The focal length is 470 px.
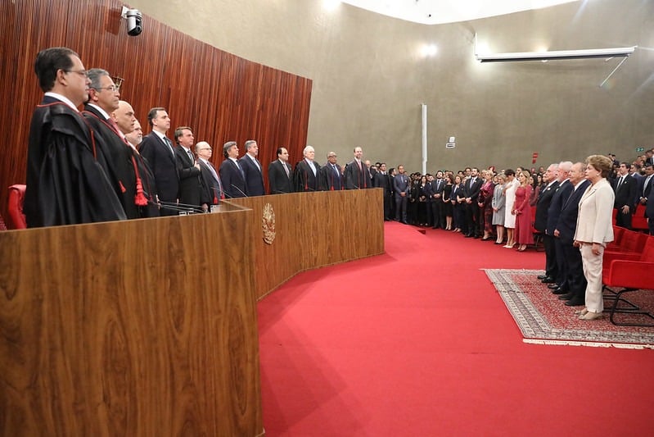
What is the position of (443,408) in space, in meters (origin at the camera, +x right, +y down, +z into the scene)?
(0.56, 0.91, 2.23)

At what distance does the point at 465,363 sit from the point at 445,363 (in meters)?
0.12

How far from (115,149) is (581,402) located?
2.43 meters

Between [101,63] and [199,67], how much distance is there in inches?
76.0

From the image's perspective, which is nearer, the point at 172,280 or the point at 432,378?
the point at 172,280

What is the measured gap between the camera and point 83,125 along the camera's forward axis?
1.69 metres

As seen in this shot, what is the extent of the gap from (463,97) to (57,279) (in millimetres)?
13203

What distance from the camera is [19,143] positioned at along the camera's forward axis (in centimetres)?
385

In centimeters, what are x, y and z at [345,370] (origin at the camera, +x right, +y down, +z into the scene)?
(11, 88, 271)

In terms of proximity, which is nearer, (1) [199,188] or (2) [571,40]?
(1) [199,188]

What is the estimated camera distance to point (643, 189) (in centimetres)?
736

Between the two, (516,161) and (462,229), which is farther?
(516,161)

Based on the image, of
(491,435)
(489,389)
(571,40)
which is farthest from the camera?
(571,40)

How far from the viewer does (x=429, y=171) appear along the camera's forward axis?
13523 millimetres

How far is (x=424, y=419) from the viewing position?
7.00 ft

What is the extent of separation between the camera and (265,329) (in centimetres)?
347

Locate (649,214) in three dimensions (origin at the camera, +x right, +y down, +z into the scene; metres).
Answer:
(4.47, -0.06, 6.47)

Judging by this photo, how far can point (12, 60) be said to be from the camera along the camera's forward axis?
3.78 meters

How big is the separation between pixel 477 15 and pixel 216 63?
8.89 m

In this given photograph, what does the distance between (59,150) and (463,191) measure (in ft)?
28.4

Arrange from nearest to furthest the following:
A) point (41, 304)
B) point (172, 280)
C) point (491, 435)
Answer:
point (41, 304), point (172, 280), point (491, 435)

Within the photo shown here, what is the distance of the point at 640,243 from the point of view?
3.93 m

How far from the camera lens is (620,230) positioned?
4.39 metres
